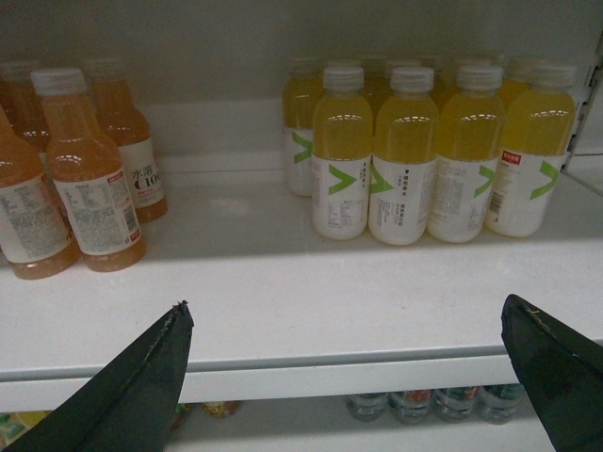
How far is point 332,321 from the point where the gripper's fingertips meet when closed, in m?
0.231

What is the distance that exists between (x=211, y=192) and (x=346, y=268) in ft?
0.845

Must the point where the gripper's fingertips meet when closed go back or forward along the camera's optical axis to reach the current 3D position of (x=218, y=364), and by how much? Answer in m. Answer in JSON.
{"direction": "forward", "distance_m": 0.192}

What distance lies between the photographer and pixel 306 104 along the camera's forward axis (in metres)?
0.460

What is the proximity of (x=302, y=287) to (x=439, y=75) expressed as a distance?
33.5 centimetres

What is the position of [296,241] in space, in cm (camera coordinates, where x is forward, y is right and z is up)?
(43.9, -1.7, -0.7)

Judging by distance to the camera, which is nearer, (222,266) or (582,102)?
(222,266)

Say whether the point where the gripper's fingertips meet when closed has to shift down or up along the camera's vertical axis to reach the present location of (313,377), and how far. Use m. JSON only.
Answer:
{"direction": "down", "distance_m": 0.089}

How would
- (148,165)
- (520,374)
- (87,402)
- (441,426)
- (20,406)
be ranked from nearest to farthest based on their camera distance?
(87,402) < (520,374) < (20,406) < (148,165) < (441,426)

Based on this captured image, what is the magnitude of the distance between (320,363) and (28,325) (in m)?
0.258

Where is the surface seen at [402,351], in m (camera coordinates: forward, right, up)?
(0.296, 0.072, -0.091)

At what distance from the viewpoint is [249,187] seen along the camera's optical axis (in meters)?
0.560

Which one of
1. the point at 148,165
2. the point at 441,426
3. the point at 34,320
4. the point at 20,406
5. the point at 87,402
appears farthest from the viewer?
the point at 441,426

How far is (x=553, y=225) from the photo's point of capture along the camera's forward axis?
0.456m

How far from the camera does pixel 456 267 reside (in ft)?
1.276

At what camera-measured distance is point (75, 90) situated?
324 millimetres

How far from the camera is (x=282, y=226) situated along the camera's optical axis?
18.48 inches

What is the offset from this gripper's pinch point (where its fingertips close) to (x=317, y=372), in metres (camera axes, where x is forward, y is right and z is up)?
(0.194, -0.003, -0.084)

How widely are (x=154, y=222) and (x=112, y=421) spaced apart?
452mm

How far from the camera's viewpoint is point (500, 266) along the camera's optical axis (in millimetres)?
391

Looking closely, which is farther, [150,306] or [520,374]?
[150,306]

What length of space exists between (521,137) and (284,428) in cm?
47.8

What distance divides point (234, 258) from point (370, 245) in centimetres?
15.2

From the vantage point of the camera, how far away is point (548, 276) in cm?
37.4

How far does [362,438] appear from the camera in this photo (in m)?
0.524

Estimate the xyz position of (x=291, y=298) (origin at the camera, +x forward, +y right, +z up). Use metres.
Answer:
(0.353, -0.018, -0.059)
